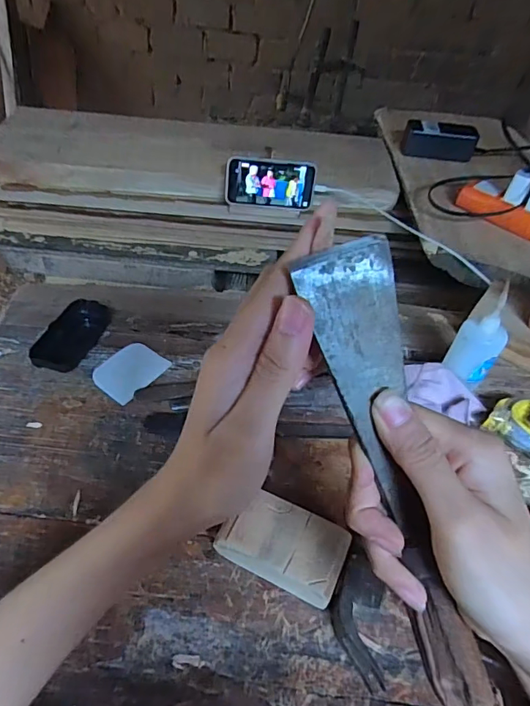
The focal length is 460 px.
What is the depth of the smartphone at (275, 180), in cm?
80.3
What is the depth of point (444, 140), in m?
0.868
